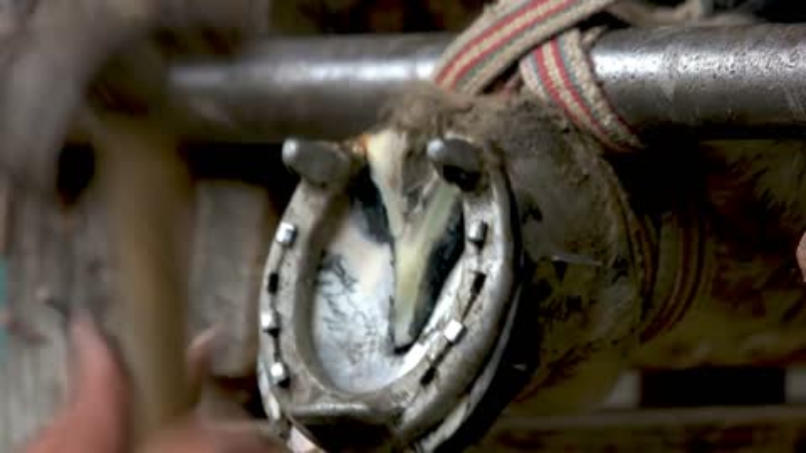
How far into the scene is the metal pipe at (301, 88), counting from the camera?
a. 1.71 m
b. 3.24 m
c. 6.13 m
a

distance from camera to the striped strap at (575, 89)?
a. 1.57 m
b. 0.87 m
a

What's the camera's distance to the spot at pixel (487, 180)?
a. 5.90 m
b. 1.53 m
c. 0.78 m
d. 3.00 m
b

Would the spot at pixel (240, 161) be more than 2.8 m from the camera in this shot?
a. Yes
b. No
b

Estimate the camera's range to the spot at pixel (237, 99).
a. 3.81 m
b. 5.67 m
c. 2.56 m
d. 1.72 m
d

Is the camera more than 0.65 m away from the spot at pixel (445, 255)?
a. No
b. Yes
b

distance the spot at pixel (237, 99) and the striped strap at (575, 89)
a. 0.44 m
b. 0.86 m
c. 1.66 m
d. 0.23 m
d

